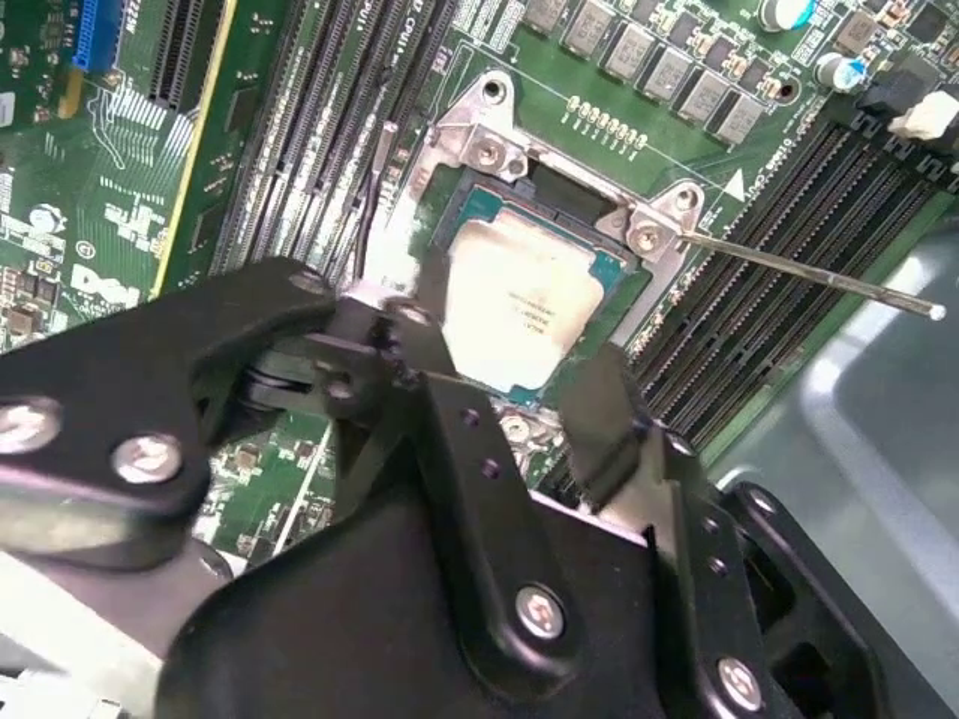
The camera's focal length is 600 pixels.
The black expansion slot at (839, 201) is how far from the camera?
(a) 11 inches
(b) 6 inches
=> b
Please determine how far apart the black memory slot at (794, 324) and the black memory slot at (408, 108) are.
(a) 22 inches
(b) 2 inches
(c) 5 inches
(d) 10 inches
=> c
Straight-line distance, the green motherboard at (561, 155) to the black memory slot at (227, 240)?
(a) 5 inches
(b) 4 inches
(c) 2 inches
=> b
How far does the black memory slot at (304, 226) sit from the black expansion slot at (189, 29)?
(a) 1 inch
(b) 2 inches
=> b
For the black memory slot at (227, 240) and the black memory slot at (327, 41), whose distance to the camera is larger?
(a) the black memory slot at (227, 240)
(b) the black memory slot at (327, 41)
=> a
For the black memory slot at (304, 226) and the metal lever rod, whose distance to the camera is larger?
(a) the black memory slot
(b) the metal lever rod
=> a
